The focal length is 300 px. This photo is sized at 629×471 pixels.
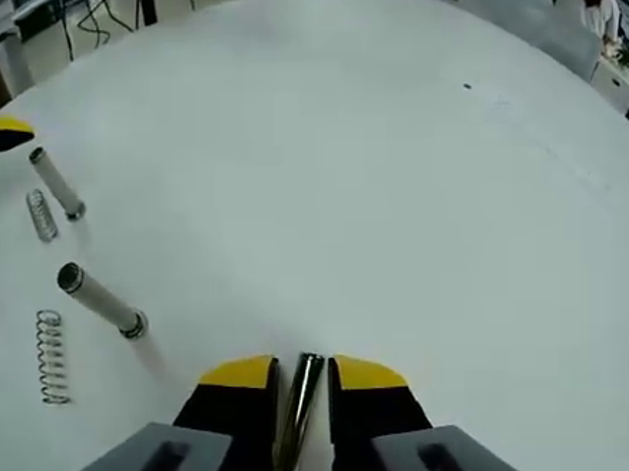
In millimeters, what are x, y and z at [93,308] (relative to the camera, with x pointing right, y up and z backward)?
(-91, -32, -100)

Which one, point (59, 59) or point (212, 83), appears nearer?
point (212, 83)

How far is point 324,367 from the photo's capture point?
13.1cm

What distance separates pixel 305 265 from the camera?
0.527 feet

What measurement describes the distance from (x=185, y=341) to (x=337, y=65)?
310 millimetres

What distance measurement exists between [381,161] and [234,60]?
0.718ft

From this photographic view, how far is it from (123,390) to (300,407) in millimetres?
86

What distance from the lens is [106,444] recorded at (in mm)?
94

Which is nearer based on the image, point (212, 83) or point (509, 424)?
point (509, 424)

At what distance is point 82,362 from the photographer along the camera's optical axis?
0.115 metres

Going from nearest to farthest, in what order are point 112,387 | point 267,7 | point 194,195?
point 112,387 < point 194,195 < point 267,7

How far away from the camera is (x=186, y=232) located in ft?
0.545

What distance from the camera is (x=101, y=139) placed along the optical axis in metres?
0.212

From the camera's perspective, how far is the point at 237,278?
0.153 m

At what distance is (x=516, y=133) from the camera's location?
0.868ft

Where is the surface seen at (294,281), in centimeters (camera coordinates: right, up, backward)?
(-1.0, -2.4, -15.5)

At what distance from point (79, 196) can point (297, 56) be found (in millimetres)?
275

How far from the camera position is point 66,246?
151mm

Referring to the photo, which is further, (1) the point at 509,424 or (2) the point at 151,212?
(2) the point at 151,212

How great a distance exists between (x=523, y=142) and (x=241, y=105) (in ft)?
0.946

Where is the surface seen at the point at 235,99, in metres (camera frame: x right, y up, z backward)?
(-0.070, 0.123, -0.248)

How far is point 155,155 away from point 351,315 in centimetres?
18.0

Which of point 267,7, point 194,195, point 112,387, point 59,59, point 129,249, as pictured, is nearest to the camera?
point 112,387
